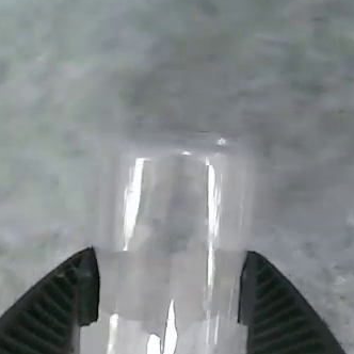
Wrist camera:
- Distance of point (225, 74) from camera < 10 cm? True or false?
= false
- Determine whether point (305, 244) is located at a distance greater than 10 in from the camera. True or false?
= false
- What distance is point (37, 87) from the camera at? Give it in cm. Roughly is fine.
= 15
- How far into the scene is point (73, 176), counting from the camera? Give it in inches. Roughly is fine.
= 6
